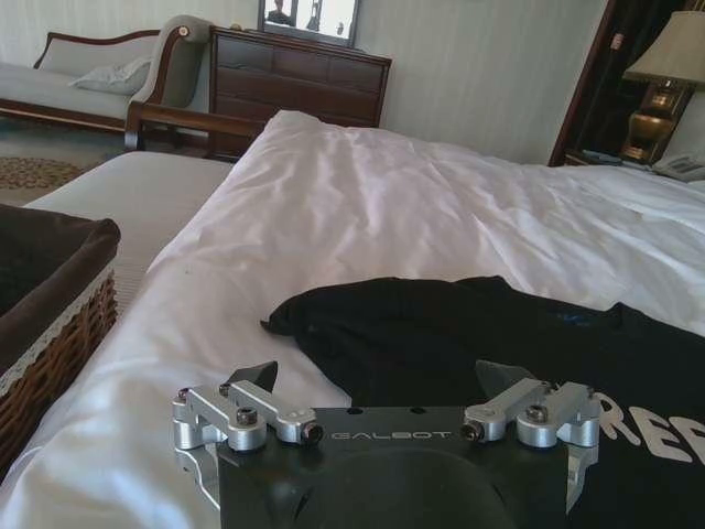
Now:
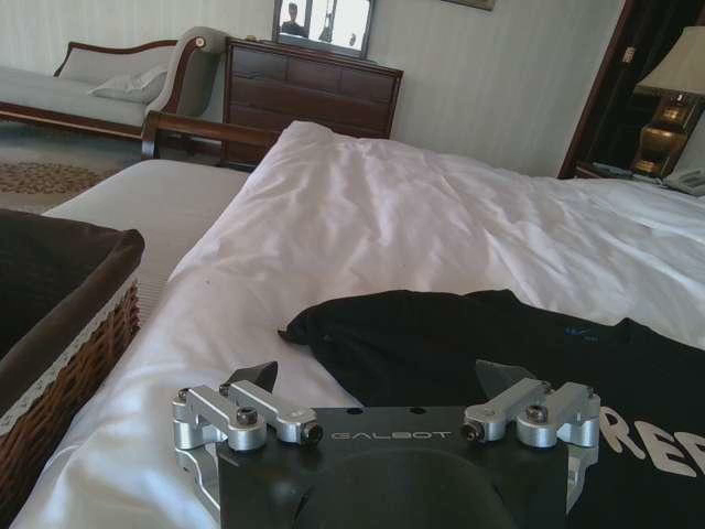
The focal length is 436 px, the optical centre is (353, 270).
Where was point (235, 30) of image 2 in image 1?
[219, 19]
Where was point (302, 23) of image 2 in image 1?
[288, 13]
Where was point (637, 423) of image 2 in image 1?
[631, 409]
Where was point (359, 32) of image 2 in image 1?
[347, 21]
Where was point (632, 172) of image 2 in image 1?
[621, 159]
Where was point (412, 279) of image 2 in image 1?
[401, 266]
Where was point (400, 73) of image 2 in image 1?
[388, 62]
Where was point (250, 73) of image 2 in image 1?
[236, 63]
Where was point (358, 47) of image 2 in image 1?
[346, 36]
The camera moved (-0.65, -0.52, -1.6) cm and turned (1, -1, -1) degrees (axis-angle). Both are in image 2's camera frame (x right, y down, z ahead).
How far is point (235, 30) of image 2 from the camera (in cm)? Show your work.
Match in image 1: (219, 19)
Lens distortion: small
Corrected for the turn = (219, 19) rotated by (-1, 1, 1) degrees = (233, 28)
Disparity in x = 233 − 235 = -2 px, too small to triangulate
Depth ≈ 305.5 cm
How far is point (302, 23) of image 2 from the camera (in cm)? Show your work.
Match in image 1: (288, 13)
Lens distortion: small
Corrected for the turn = (288, 13) rotated by (-1, 1, 1) degrees = (301, 23)
Disparity in x = 301 − 302 = -1 px, too small to triangulate
Depth ≈ 303.2 cm
